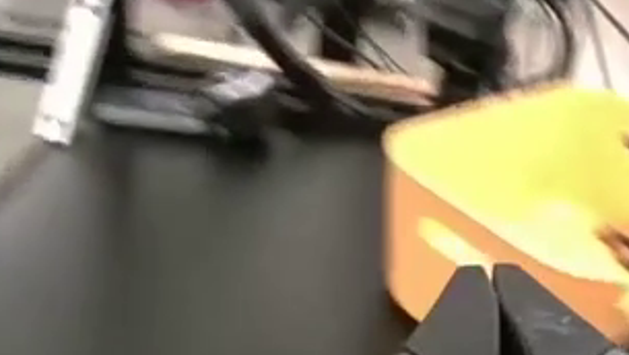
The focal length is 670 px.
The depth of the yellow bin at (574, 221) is 23.6 in.
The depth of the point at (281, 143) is 27.0 in.
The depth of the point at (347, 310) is 19.0 in.
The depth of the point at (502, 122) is 20.8 in.
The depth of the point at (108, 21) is 26.8 in.
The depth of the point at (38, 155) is 24.4 in.
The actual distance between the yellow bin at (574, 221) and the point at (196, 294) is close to 13.6 in.
